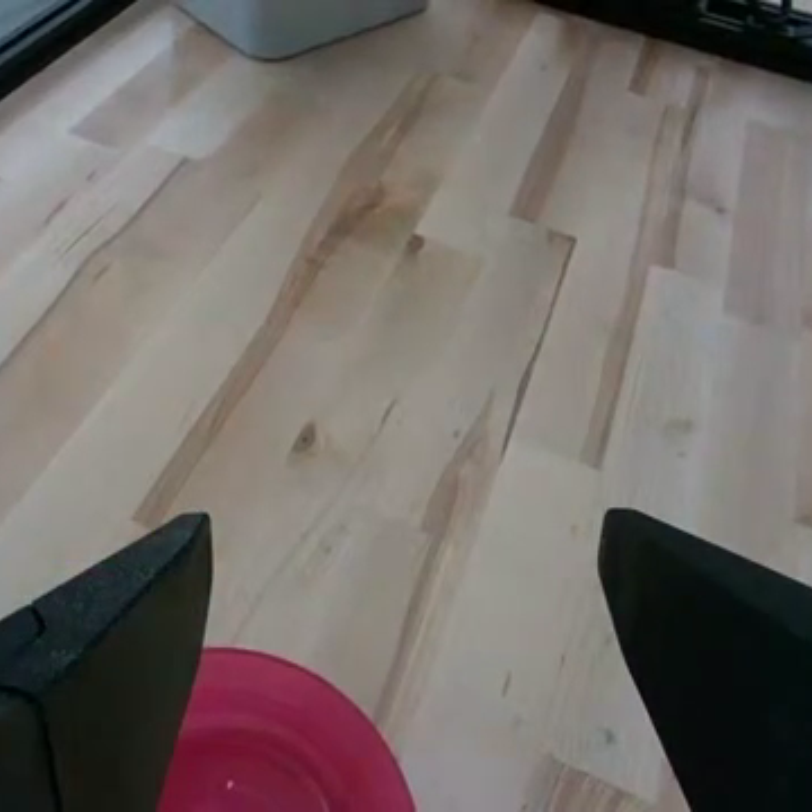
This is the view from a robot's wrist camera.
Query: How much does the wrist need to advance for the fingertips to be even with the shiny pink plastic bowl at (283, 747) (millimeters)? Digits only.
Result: 90
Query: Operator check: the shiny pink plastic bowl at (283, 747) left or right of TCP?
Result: left
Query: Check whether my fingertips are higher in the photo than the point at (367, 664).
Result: yes
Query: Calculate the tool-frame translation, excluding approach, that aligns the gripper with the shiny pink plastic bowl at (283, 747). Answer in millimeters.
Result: left by 30, down by 129
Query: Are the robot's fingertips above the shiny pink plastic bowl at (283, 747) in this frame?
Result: yes
